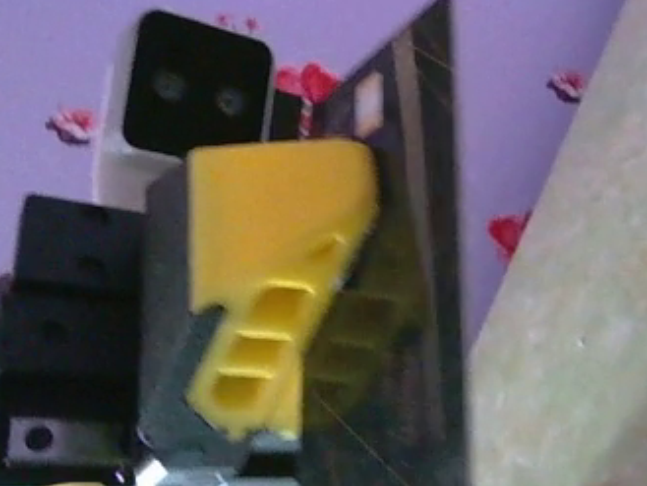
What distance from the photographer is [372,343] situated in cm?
13.3

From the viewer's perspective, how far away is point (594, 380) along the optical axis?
1.555ft

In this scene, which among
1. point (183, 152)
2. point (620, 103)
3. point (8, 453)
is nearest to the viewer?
point (8, 453)

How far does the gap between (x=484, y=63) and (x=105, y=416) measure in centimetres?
69.1

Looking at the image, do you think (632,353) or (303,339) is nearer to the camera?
(303,339)

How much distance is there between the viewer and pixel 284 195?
0.458 ft

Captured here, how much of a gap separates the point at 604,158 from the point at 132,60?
487 millimetres

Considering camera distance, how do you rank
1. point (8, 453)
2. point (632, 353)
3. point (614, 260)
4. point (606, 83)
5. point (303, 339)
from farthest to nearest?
point (606, 83), point (614, 260), point (632, 353), point (8, 453), point (303, 339)

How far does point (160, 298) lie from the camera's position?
0.156 m

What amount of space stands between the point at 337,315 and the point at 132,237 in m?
0.073

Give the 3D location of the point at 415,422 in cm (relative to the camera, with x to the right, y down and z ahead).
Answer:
(1.5, 2.8, 12.0)

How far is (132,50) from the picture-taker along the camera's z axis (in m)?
0.209

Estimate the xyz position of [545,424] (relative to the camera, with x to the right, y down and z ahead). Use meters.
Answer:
(0.149, 0.121, 0.507)

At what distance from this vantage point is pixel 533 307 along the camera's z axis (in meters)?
0.604

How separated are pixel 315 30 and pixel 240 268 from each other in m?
0.673

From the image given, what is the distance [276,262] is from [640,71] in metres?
0.576

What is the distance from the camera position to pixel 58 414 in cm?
17.9

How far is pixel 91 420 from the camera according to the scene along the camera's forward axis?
18.1cm

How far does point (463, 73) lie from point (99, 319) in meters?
0.668

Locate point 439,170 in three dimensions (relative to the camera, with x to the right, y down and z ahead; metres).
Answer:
(0.018, -0.012, 0.120)

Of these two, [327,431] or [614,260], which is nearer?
[327,431]

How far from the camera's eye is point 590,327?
50.6 centimetres

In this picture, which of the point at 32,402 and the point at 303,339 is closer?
the point at 303,339
